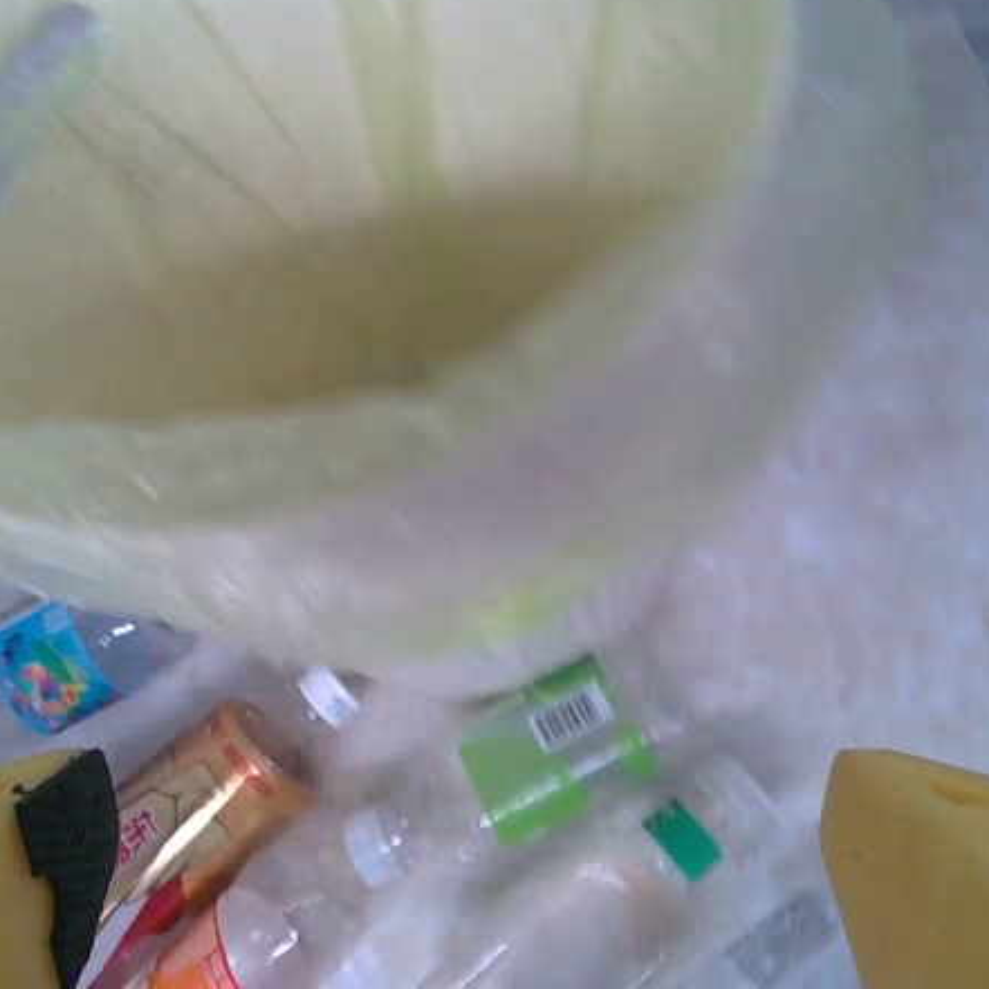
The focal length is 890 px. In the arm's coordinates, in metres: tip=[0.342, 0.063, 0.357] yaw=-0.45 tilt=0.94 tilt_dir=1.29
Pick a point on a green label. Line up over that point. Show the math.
Green label: pixel (555, 747)
Spot straight below the gripper: (635, 877)
Gap right in the picture ≈ -0.027 m
Gap up in the picture ≈ 0.049 m
Picture right, in the arm's axes = (cos(yaw), sin(yaw)) = (cos(-0.45), sin(-0.45)) = (0.900, -0.435)
Picture up, in the arm's axes = (-sin(yaw), cos(yaw)) = (0.435, 0.900)
Move = gap right × picture right + gap up × picture up = -0.027 × (0.900, -0.435) + 0.049 × (0.435, 0.900) = (-0.003, 0.056) m
New position = tip + move = (0.342, 0.063) + (-0.003, 0.056) = (0.339, 0.119) m
Distance to move = √((-0.003)² + 0.056²) = 0.056 m
Lined up to begin with (within 0.02 m)? 0.056 ≥ 0.02, so no
